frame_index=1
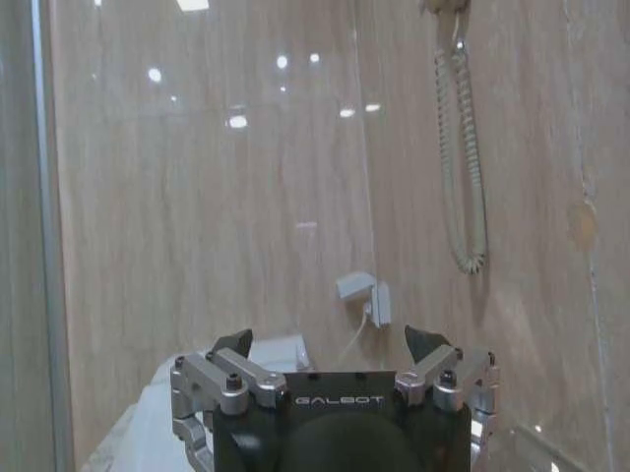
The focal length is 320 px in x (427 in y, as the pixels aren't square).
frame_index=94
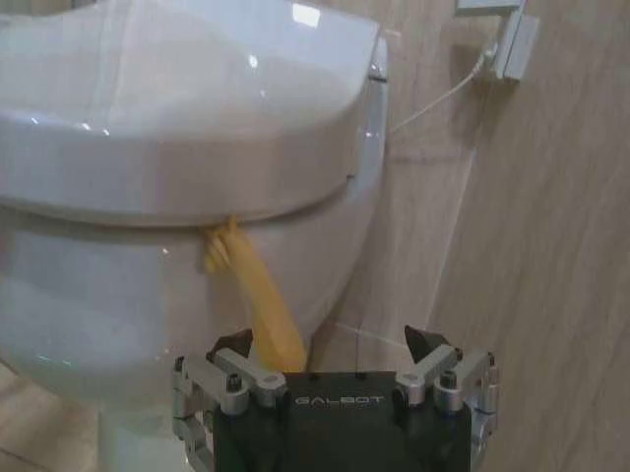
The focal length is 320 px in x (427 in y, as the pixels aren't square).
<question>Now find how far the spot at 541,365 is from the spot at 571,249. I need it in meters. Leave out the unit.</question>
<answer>0.101</answer>
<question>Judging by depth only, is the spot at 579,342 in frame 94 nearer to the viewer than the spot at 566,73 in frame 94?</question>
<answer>Yes</answer>
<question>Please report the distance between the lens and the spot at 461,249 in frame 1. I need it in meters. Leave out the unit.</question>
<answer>0.454</answer>
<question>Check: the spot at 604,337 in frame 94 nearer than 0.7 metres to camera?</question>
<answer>Yes</answer>
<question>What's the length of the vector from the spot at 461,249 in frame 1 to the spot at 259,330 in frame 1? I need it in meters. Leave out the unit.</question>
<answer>0.744</answer>
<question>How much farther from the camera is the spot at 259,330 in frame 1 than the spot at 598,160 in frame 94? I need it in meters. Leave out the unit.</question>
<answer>0.709</answer>
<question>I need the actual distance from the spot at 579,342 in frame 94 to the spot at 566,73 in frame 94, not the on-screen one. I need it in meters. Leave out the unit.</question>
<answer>0.295</answer>
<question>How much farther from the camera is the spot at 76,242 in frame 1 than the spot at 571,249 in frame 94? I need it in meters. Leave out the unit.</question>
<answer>0.679</answer>
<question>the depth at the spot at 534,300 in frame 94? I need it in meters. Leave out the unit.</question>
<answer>0.388</answer>
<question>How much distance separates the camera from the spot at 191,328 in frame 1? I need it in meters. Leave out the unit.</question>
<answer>1.030</answer>
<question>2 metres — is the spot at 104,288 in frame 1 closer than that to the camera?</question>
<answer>Yes</answer>
